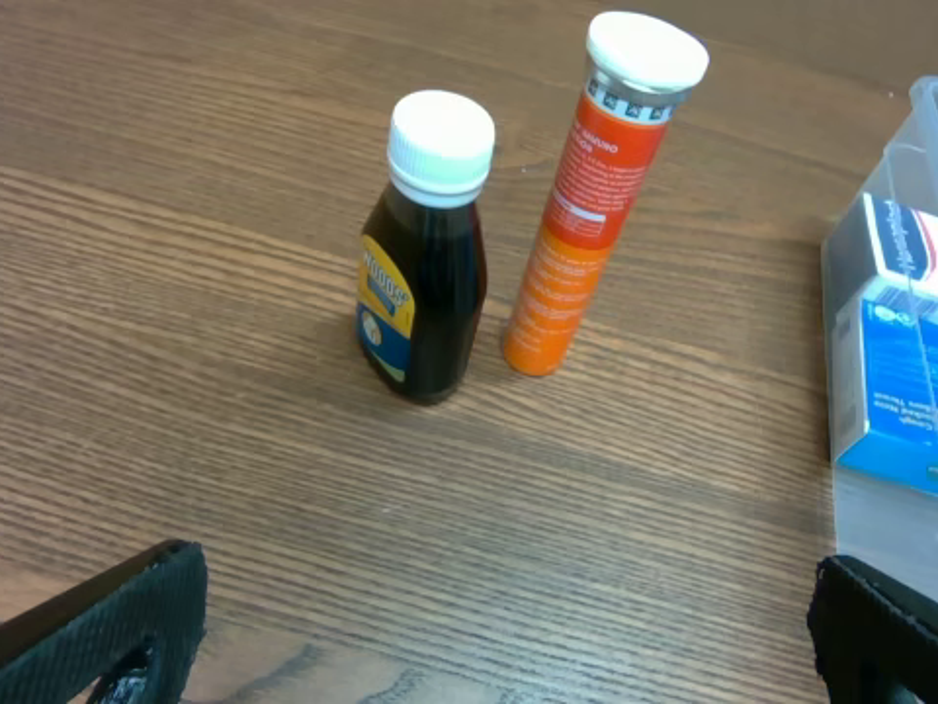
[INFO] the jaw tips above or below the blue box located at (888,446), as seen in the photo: below
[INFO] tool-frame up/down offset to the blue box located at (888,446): 72 mm down
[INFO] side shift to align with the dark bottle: 25 mm to the left
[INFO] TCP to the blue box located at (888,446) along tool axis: 140 mm
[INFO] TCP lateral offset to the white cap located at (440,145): 17 mm to the left
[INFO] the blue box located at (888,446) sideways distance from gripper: 153 mm to the right
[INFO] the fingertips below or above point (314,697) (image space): above
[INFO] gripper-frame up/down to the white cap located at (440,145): 47 mm up
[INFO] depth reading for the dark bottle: 199 mm
